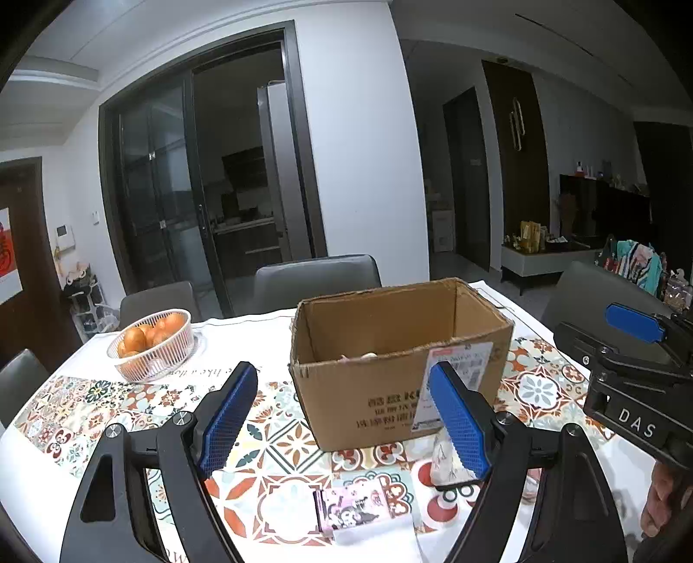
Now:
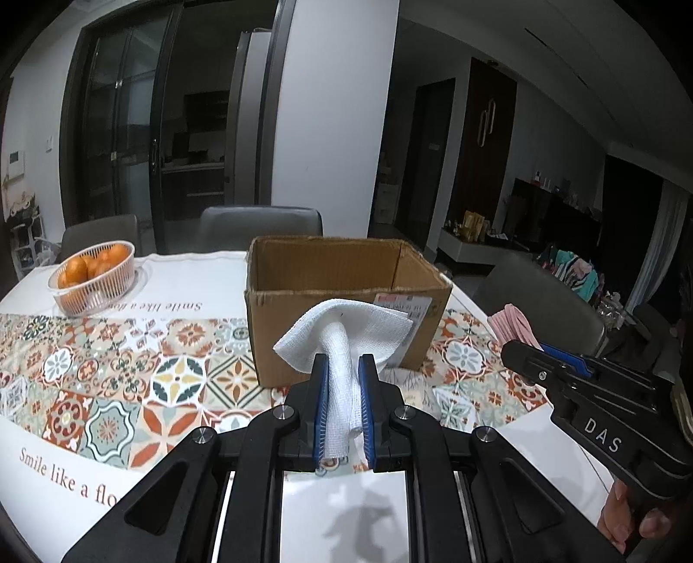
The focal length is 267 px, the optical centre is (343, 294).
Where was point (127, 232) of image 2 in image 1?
[184, 298]
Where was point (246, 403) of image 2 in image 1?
[306, 468]
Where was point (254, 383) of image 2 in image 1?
[315, 447]
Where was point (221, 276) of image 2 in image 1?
[280, 336]
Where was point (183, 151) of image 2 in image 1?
[234, 211]
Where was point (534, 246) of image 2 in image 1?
[594, 241]
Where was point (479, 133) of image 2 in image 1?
[513, 137]
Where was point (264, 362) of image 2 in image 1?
[320, 429]
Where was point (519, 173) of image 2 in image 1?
[562, 168]
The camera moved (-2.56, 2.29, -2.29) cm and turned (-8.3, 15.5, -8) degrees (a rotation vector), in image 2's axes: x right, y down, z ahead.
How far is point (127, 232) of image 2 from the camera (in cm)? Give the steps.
Match in image 1: (184, 298)
Lens distortion: too large to triangulate
Estimated depth ≈ 59.7 cm
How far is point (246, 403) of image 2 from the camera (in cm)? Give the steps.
Match in image 1: (306, 468)
Lens distortion: too large to triangulate
Estimated depth ≈ 29.9 cm
